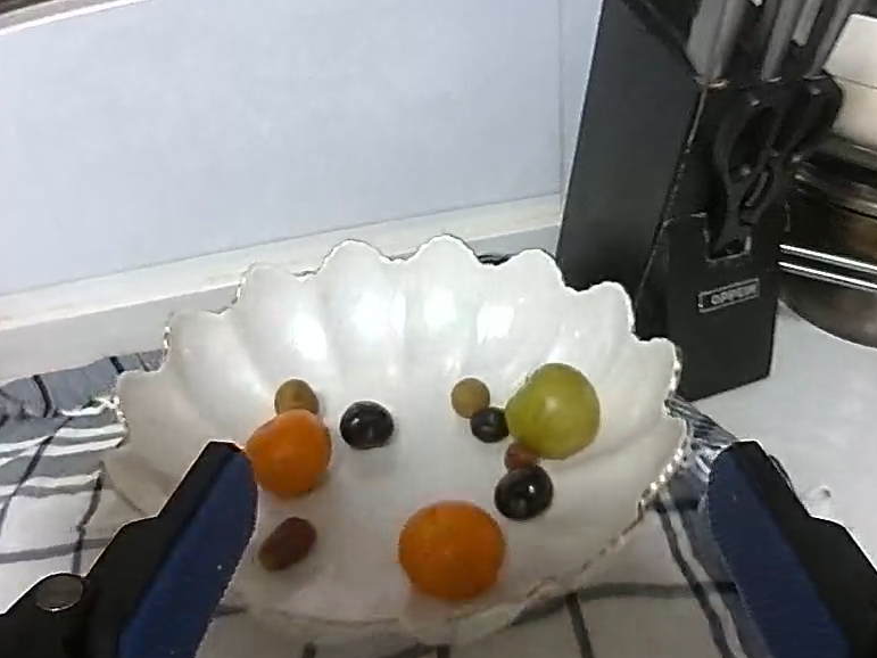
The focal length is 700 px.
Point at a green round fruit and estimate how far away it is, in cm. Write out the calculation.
Position in the image: (551, 413)
Edges: (527, 447), (586, 379)
Size in the image = √((586 − 527)² + (447 − 379)²) = 90 px
Actual size ≈ 4.6 cm
Distance = focal length × actual size ÷ size in the image = 700 × 4.6 ÷ 90 = 35.8 cm
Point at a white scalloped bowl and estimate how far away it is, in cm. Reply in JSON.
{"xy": [373, 326], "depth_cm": 43.7}
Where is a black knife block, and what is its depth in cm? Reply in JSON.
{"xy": [639, 213], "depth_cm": 37.5}
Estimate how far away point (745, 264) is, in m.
0.381
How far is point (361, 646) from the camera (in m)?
0.269
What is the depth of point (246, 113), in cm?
43.7
